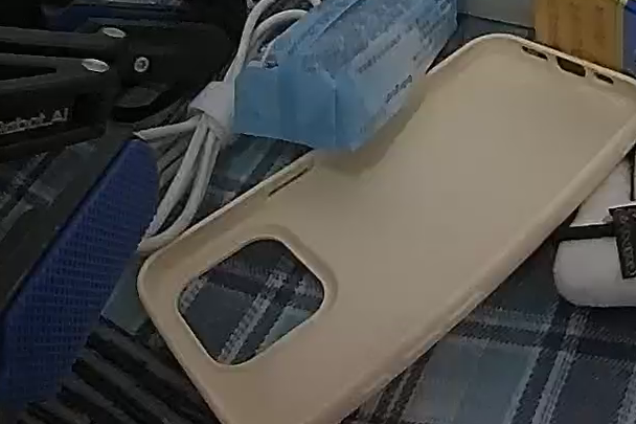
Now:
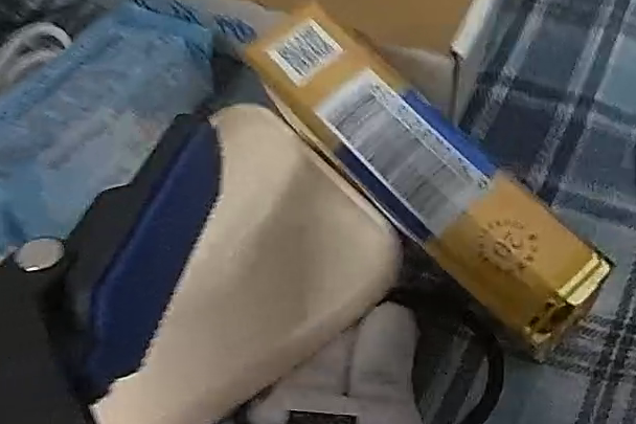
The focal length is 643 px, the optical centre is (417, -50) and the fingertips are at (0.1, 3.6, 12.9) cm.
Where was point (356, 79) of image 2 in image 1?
out of view
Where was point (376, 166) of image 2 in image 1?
out of view
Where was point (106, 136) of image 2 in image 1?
[398, 48]
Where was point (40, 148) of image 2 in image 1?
[354, 52]
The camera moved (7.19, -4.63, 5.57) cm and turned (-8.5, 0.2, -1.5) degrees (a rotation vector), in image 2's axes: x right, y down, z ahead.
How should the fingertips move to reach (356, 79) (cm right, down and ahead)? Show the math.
Same point in image 1: out of view, so can't triangulate
Depth by eye ≈ 12.4 cm
Right of the camera = (x - centre x) × depth / focal length = (356 - 417) × 12.4 / 643 = -1.2 cm
Down from the camera = (y - centre y) × depth / focal length = (79 - (-50)) × 12.4 / 643 = 2.5 cm
Offset = (right, down, depth) - fingertips = (-1.2, 2.5, 12.4) - (0.1, 3.6, 12.9) = (-1.3, -1.1, -0.5) cm
Between the fingers? maybe
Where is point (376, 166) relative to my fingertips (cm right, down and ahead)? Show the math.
Same point in image 1: out of view, so can't triangulate
Depth by eye ≈ 11.0 cm
Right of the camera ≈ -0.7 cm
Down from the camera ≈ 3.9 cm
Offset = (right, down, depth) - fingertips = (-0.7, 3.9, 11.0) - (0.1, 3.6, 12.9) = (-0.8, 0.3, -1.9) cm
Between the fingers? yes
